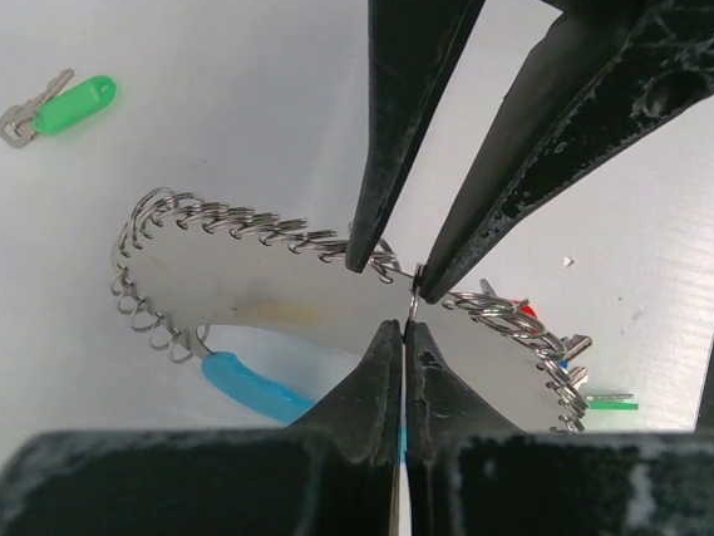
Which object lies further away from the lens, the surface at <670, 134> or the surface at <177, 165>?
The surface at <177, 165>.
Please report the distance between the lens and the surface at <277, 74>. Report lengths in mm.
294 mm.
what's the real distance the surface at <177, 165> to the surface at <668, 426>
Report lengths in mm.
268 mm.
30 mm — is the surface at <709, 13> closer than that to the camera? Write 1 for yes and 0 for no.
0
Find the distance between the surface at <612, 298> and the surface at <670, 134>. Report lengths in mm.
86 mm.
